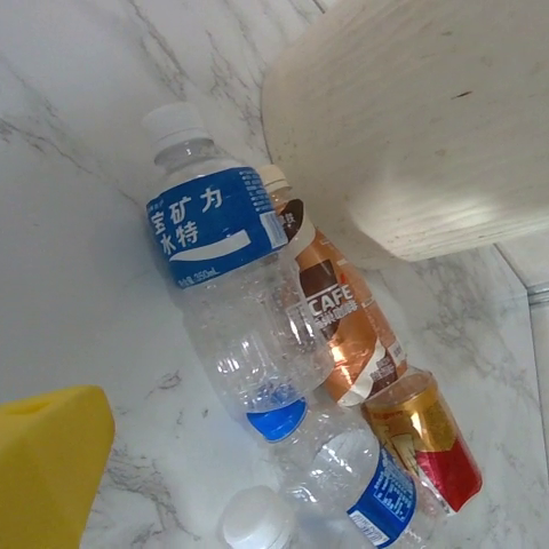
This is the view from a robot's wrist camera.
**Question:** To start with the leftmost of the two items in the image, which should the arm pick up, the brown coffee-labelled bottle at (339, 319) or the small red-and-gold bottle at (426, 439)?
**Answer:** The brown coffee-labelled bottle

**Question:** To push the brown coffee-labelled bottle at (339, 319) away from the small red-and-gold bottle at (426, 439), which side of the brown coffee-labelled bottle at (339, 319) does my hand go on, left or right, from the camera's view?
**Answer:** Right

